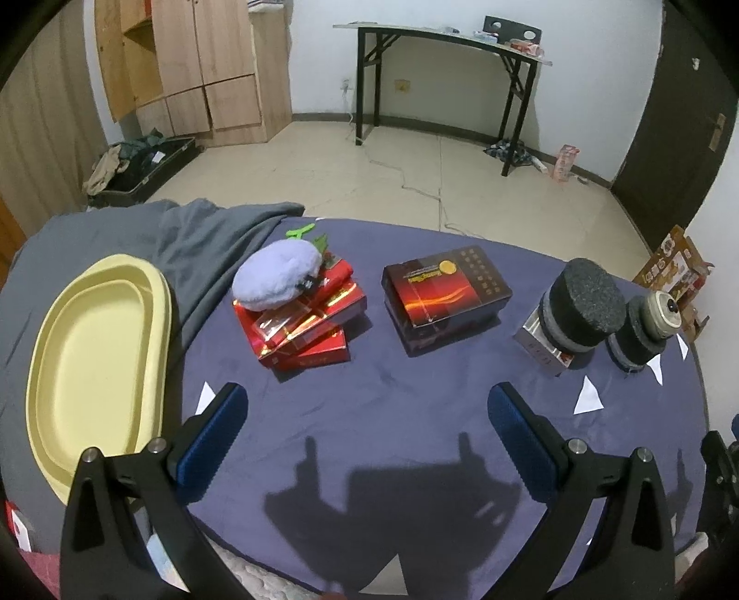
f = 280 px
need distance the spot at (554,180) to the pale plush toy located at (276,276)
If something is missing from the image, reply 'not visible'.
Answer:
Around 188.3 centimetres
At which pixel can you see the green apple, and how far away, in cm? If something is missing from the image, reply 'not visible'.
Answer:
not visible
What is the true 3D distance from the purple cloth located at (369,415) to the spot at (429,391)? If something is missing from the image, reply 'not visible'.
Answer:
Around 4.8 centimetres
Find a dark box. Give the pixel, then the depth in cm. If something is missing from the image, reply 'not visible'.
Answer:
(445,296), 19.3 centimetres
